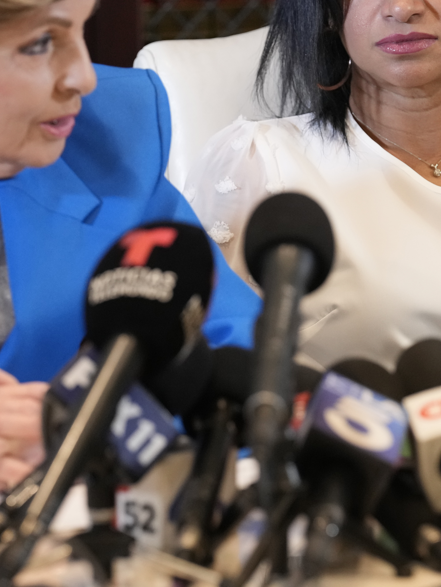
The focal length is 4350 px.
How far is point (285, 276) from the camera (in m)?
2.595
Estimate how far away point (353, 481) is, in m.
2.662
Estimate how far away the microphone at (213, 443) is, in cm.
288.1
